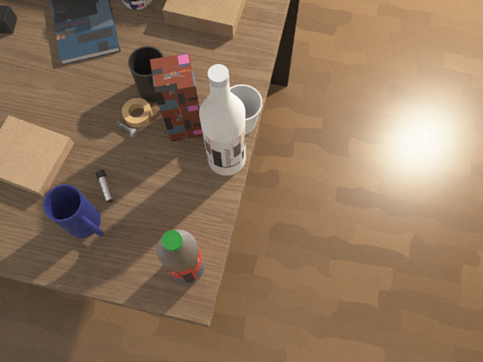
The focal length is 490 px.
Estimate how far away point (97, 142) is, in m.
1.003
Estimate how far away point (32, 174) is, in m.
0.949
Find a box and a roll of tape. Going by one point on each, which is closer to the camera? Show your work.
Box: at (176, 96), depth ≈ 84.7 cm
Roll of tape: at (133, 105), depth ≈ 101.8 cm
Compare the depths: 84.7 < 101.8
Answer: box
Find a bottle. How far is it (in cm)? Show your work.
Position in the image: (223, 124)
Opposite edges: (200, 120), (244, 119)
Size in pixels = √((244 − 200)² + (120 − 119)²) = 44 px
True size ≈ 7.2 cm
Distance = focal length × true size / size in pixels = 490 × 7.2 / 44 = 80.2 cm
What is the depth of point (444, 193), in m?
1.608
